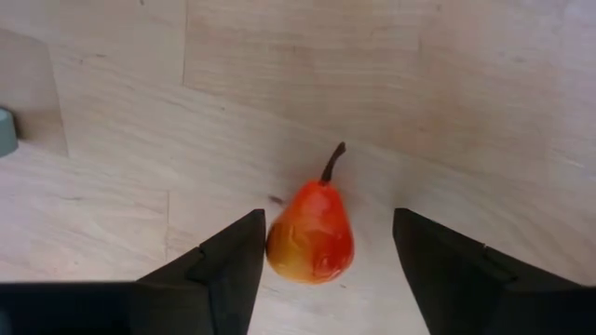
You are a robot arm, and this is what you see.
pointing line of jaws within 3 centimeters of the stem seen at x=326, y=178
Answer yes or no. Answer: Yes
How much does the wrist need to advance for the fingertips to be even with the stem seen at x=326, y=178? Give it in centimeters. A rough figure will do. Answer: Roughly 1 centimeter
